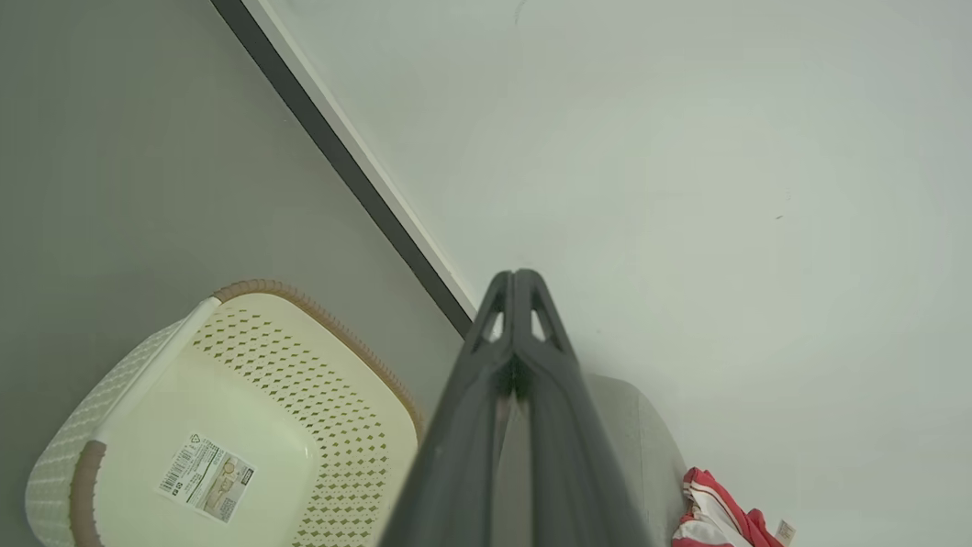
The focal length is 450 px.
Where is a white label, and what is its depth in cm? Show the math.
Position in the image: (207, 478)
Edge pixels: (173, 459), (241, 498)
Apparent size = sqrt((241 - 173)^2 + (498 - 459)^2) = 78 px
True size: about 7.6 cm
Depth = focal length * true size / apparent size = 450 * 7.6 / 78 = 43.8 cm
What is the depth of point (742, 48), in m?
0.481
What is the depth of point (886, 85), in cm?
48.3
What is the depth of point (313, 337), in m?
0.412
